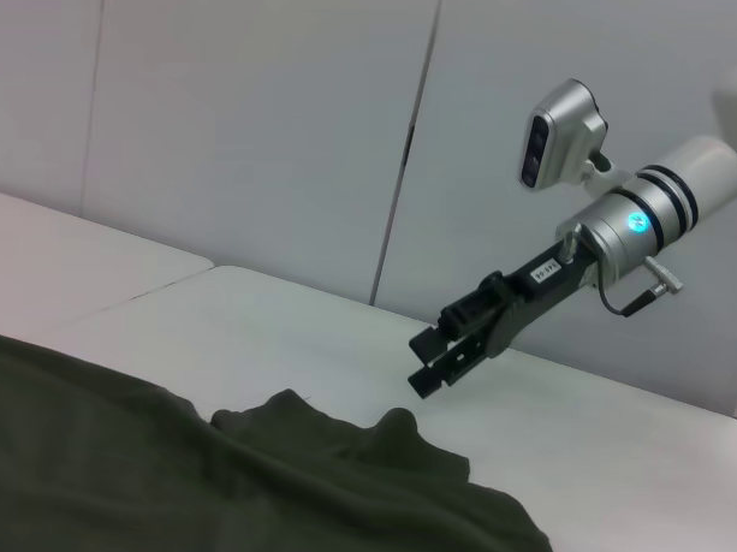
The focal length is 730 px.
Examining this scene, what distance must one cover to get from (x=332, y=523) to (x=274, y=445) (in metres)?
0.077

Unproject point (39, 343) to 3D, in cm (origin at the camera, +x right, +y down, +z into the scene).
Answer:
(-24.5, 5.0, 54.7)

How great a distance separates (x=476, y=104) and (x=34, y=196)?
1.847 ft

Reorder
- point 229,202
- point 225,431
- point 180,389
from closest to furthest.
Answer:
point 225,431 → point 180,389 → point 229,202

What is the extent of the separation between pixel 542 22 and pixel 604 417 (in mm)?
381

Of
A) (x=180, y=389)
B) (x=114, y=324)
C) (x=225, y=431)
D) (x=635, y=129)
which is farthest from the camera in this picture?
(x=635, y=129)

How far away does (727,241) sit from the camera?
71.5 centimetres

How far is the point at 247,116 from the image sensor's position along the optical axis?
827mm

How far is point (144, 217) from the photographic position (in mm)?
885

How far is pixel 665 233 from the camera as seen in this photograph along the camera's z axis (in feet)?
1.773

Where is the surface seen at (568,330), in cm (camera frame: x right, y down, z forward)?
(21.0, 5.7, 77.5)

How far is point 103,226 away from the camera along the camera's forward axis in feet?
2.900

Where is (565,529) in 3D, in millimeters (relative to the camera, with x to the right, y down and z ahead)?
(122, 158, 460)

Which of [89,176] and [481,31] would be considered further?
[89,176]

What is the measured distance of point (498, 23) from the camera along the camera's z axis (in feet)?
2.404

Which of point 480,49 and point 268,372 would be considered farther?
point 480,49

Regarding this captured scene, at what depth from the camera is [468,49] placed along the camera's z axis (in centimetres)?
74.5

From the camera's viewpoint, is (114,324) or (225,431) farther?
(114,324)

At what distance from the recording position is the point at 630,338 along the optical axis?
0.761 meters

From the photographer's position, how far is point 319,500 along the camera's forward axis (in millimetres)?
419

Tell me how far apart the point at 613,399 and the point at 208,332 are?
382 mm

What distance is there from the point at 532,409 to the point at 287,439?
246mm

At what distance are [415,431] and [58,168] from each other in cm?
62.6
